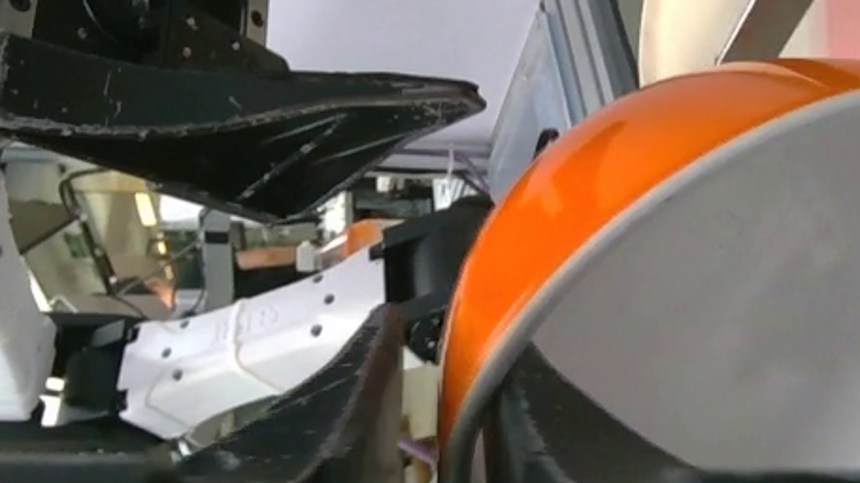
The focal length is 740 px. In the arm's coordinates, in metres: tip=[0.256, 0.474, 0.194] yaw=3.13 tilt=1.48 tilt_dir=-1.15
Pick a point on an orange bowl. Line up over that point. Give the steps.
Orange bowl: pixel (785, 261)
Going straight down, the gripper lands at: (610, 321)
Error right in the image ≈ 0.006 m
Error up in the image ≈ 0.014 m
Image right, in the arm's axes = (cos(yaw), sin(yaw)) = (cos(3.13), sin(3.13)) = (-1.000, 0.012)
Image up, in the arm's axes = (-sin(yaw), cos(yaw)) = (-0.012, -1.000)
Move = error right * image right + error up * image up = 0.006 * (-1.000, 0.012) + 0.014 * (-0.012, -1.000) = (-0.006, -0.014) m
Target = tip + move = (0.256, 0.474) + (-0.006, -0.014) = (0.250, 0.460) m
Distance to move = sqrt((-0.006)^2 + (-0.014)^2) = 0.015 m
Already lined up (within 0.02 m)? 0.015 < 0.02, so yes
